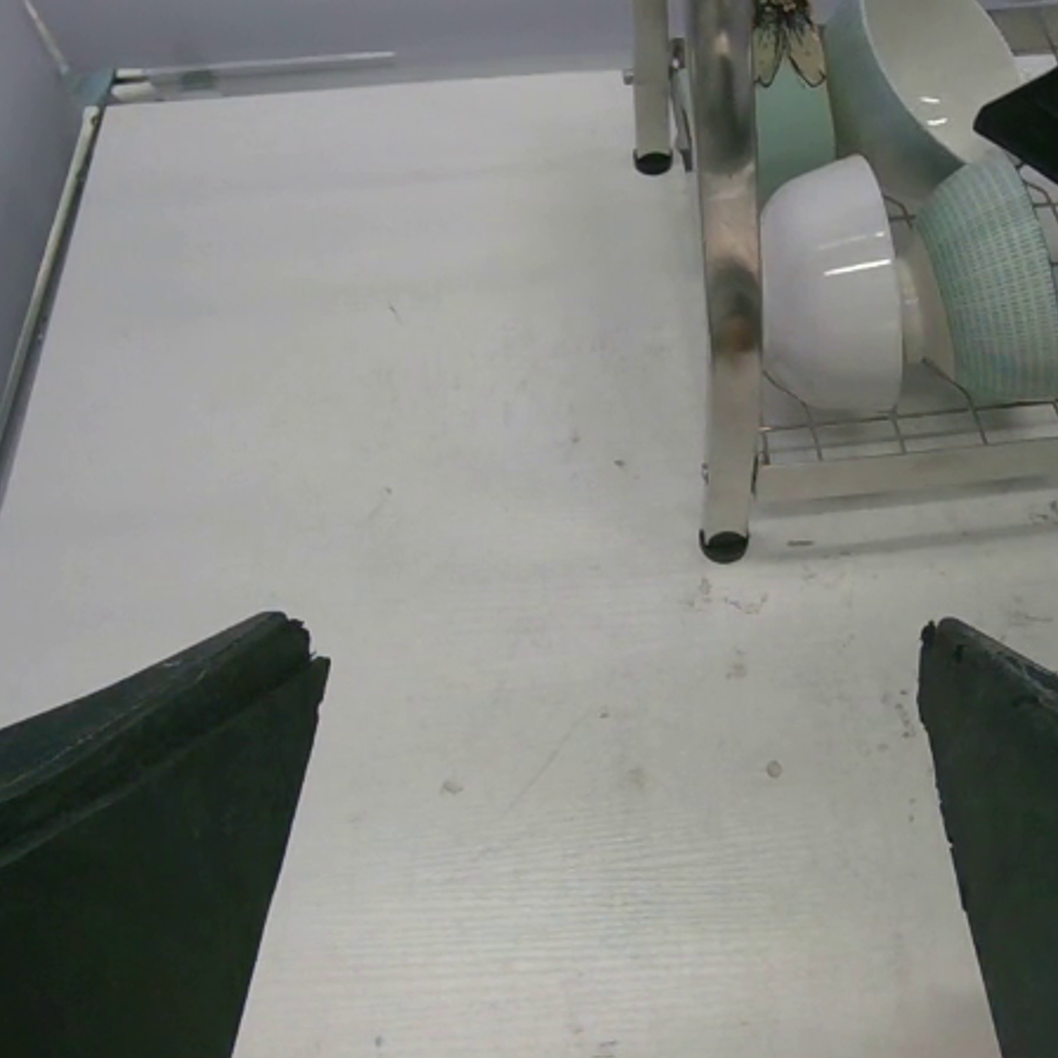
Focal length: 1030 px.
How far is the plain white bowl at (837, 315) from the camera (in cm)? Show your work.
True size ≈ 10.0 cm
Edge pixels: (834, 164), (841, 410)
Size in pixels = √((841 - 834)² + (410 - 164)²) = 246 px
Distance = focal length × true size / size in pixels = 1030 × 10.0 / 246 = 41.9 cm
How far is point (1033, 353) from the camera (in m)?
0.41
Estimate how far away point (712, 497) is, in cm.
44.2
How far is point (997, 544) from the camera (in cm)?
48.2
